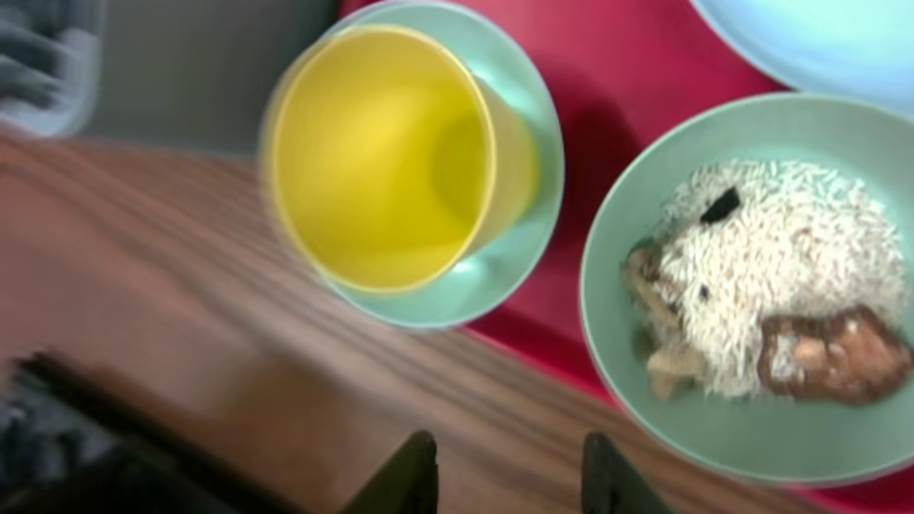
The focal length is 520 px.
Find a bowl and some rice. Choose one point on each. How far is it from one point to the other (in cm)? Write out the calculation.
Bowl: pixel (776, 440), depth ≈ 18.0 cm
Rice: pixel (800, 257), depth ≈ 18.6 cm
Difference in the image plane ≈ 6.5 cm
Depth difference = 18.6 − 18.0 = 0.6 cm
Total distance = √(difference in the image plane² + depth difference²) = √(6.5² + 0.6²) = 6.5 cm
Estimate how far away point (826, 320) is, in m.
0.176
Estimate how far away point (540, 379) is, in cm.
24.4
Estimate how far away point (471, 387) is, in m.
0.257
